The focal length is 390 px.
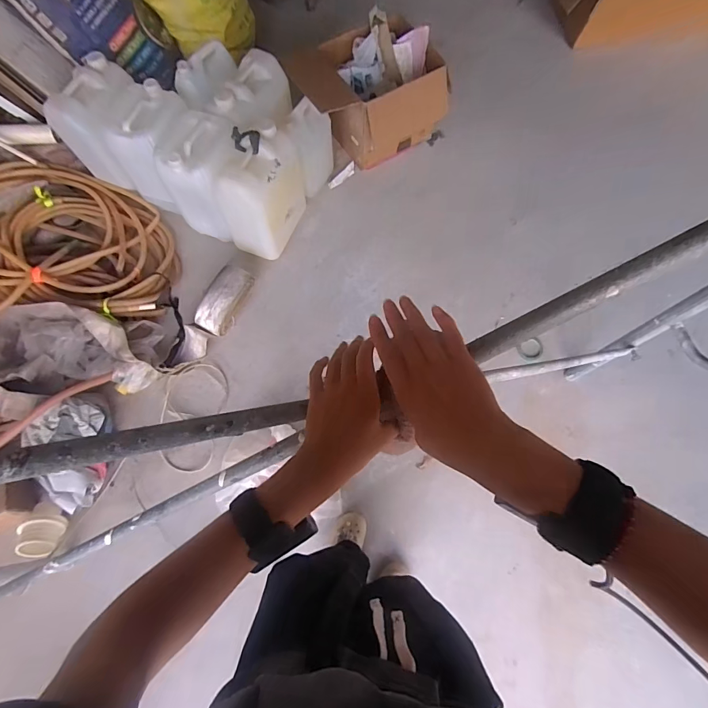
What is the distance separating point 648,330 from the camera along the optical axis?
1.050 metres

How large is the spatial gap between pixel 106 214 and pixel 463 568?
6.191 feet

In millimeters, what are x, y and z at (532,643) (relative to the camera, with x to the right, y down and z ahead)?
(548, 887, 1194)

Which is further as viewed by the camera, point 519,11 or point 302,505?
point 519,11

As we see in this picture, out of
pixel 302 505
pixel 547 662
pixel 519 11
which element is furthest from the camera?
pixel 519 11

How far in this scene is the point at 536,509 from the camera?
255 mm

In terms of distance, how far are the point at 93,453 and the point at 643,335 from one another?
127.1 cm

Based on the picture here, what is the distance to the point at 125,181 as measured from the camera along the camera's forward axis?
61.36 inches

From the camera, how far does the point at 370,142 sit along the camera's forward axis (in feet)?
5.117

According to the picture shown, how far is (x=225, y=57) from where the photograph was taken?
1395mm

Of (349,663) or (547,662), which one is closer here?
(349,663)

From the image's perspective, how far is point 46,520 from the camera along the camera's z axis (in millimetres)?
1214

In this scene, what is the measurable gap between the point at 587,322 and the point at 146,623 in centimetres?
161.0

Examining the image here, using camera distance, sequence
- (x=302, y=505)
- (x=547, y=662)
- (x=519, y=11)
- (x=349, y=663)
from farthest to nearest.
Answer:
1. (x=519, y=11)
2. (x=547, y=662)
3. (x=349, y=663)
4. (x=302, y=505)

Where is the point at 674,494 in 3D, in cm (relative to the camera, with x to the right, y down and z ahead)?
(125.4, 54.9, 152.5)

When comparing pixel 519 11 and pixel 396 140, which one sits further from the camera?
pixel 519 11

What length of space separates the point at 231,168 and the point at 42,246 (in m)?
0.855

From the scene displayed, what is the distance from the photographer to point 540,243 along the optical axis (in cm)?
168.4

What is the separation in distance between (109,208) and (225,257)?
19.41 inches

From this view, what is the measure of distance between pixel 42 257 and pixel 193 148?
0.744 m

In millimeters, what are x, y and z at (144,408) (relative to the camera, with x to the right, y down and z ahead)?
(-790, 205, 1470)

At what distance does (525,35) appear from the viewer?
2.027 m

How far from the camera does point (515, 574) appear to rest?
1.248 meters
